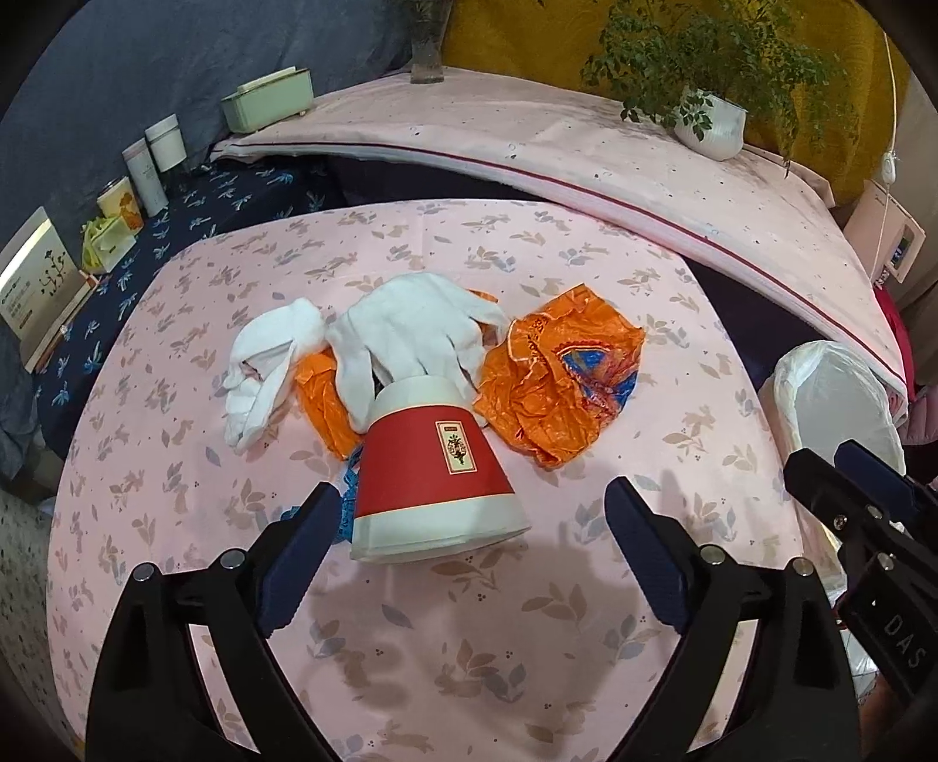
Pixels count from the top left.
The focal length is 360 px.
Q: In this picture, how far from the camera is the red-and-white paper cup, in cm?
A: Roughly 15 cm.
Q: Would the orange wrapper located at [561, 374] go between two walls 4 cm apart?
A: no
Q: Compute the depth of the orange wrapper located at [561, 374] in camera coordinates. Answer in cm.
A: About 21 cm.
